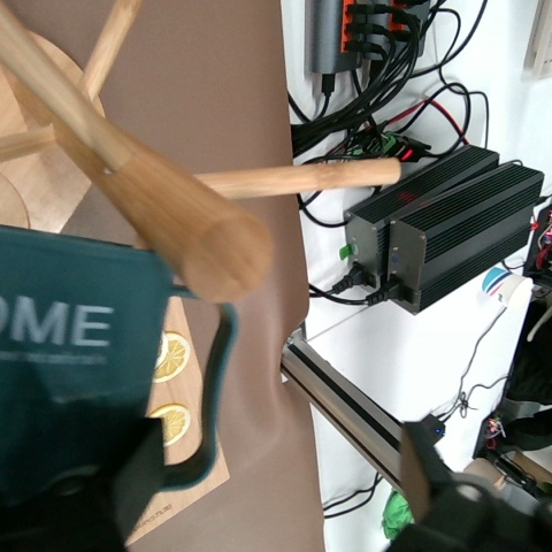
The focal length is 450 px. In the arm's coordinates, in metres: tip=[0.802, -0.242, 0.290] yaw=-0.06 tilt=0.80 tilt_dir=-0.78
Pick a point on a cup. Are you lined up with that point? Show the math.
Cup: pixel (43, 346)
Spot straight below the gripper: (77, 210)
Error right in the picture: about -0.056 m
Error up in the picture: about 0.067 m (measured in the arm's xy plane; from this camera angle, the point appears below the landing spot)
Picture right, in the arm's axes = (cos(yaw), sin(yaw)) = (cos(-0.06), sin(-0.06)) = (0.998, -0.060)
Picture up, in the arm's axes = (-sin(yaw), cos(yaw)) = (0.060, 0.998)
Move = error right * picture right + error up * picture up = -0.056 * (0.998, -0.060) + 0.067 * (0.060, 0.998) = (-0.052, 0.070) m
New position = tip + move = (0.802, -0.242) + (-0.052, 0.070) = (0.750, -0.172) m
Distance to move = sqrt((-0.052)^2 + 0.070^2) = 0.087 m
Lined up (within 0.02 m)? 0.087 >= 0.02, so no
